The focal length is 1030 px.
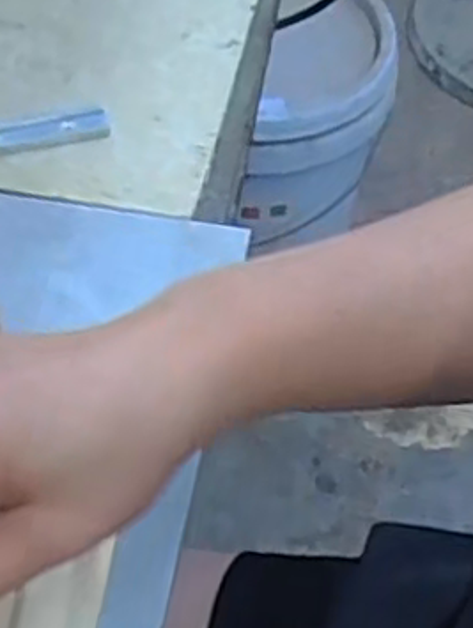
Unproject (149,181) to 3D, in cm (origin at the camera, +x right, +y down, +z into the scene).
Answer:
(-4.3, -6.7, 51.1)

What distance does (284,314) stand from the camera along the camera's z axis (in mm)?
291

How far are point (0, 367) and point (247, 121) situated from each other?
33.6 cm

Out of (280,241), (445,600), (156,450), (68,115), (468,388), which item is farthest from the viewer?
(280,241)

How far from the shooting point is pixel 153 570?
0.38 m

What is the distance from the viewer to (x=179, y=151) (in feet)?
1.72

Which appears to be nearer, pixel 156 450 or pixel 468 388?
pixel 156 450

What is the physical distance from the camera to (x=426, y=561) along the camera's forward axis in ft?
1.62

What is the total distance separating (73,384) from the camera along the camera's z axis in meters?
0.27

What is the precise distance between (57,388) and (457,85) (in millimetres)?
1382

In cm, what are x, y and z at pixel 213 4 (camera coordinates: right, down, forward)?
(-1.4, -18.2, 58.9)

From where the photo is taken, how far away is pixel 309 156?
102.8 centimetres

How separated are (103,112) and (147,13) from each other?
0.289ft

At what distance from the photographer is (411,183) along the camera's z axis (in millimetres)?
1439

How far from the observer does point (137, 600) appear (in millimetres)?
380

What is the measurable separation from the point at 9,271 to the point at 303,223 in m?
0.68

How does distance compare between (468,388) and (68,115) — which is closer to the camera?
(468,388)

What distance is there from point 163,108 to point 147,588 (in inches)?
10.18

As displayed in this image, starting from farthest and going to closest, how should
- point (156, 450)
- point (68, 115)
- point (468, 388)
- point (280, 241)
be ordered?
point (280, 241) → point (68, 115) → point (468, 388) → point (156, 450)

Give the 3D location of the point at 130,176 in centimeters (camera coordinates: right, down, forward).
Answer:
(-5.3, -6.9, 51.2)

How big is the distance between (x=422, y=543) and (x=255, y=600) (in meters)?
0.09

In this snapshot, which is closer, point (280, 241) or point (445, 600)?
point (445, 600)

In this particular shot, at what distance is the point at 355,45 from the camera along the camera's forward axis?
3.352ft
